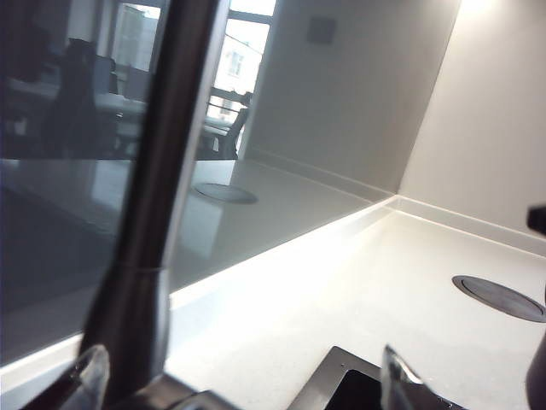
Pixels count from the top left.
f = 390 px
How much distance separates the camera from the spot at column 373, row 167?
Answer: 88.4 cm
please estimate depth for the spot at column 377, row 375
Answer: 37.7 cm
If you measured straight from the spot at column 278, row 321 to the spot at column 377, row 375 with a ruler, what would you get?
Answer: 12.1 cm
